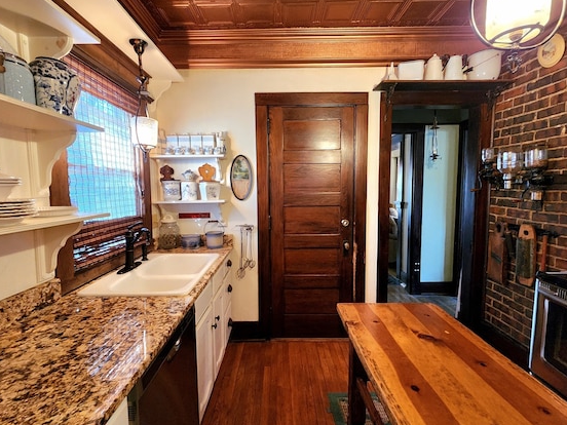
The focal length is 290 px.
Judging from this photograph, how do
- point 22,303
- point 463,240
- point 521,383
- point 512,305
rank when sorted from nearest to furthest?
1. point 521,383
2. point 22,303
3. point 512,305
4. point 463,240

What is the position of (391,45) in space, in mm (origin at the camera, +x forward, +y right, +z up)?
(2474, 928, 1430)

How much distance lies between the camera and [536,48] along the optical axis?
6.82 ft

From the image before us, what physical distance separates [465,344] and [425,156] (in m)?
2.95

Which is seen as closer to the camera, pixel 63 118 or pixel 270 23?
pixel 63 118

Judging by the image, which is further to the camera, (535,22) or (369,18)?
(369,18)

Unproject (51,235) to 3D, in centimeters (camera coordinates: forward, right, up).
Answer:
(128, -104, -10)

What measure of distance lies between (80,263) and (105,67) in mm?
1219

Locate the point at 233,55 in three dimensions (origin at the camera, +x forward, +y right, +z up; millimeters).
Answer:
(2496, -433, 1360)

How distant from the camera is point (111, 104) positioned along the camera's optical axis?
76.2 inches

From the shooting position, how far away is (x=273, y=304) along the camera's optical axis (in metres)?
2.68

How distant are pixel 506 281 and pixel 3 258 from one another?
3.18 meters

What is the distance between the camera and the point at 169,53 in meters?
2.51

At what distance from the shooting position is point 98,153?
68.9 inches

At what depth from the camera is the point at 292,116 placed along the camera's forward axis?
8.36 feet

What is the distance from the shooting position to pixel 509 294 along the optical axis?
232cm

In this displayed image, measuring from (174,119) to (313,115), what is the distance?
125 centimetres

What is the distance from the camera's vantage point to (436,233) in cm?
374

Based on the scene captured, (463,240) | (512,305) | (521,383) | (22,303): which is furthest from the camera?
(463,240)

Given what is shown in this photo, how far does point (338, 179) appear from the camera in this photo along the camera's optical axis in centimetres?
258

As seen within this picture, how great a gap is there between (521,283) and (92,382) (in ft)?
8.91

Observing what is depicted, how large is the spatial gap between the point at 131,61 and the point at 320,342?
279 cm

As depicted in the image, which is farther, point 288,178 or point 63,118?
point 288,178
